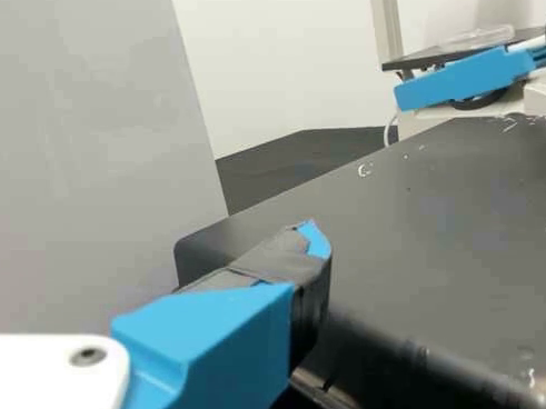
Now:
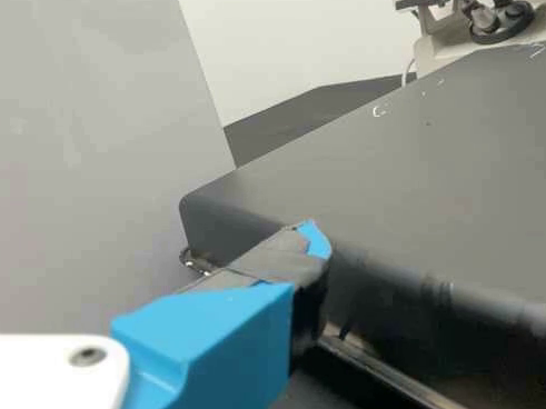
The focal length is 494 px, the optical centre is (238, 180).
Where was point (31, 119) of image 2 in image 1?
[44, 162]
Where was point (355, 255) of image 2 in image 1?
[342, 314]
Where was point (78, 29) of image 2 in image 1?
[94, 81]
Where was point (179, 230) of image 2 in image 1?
[172, 275]
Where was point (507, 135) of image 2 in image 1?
[479, 208]
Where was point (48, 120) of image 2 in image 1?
[59, 163]
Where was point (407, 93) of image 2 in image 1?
[390, 155]
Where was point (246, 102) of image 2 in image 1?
[233, 140]
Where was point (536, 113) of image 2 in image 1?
[506, 190]
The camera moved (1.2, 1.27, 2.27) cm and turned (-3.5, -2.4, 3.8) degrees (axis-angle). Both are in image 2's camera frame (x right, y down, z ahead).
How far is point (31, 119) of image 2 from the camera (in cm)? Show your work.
In image 1: (44, 162)
Lens distortion: small
Corrected for the turn = (44, 162) rotated by (3.5, 2.4, -3.8) degrees = (65, 144)
Disparity in x = 65 - 31 = 34 px
Pixels from centre = 65 - 238 = -173 px
Depth = (focal length * move right - pixels from centre * move ahead) / disparity = (494 * 1.2 - (-173) * 2.27) / 34 = (592.8 - (-392.71)) / 34 = 985.51 / 34 = 29.0 cm
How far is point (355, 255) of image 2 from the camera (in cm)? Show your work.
In image 1: (342, 314)
Lens distortion: small
Corrected for the turn = (342, 314) rotated by (3.5, 2.4, -3.8) degrees = (370, 275)
Disparity in y = 275 - 255 = 20 px
Pixels from centre = 275 - 180 = 95 px
Depth = (focal length * move down - pixels from centre * move ahead) / disparity = (494 * 1.27 - 95 * 2.27) / 20 = (627.38 - 215.65) / 20 = 411.73 / 20 = 20.6 cm
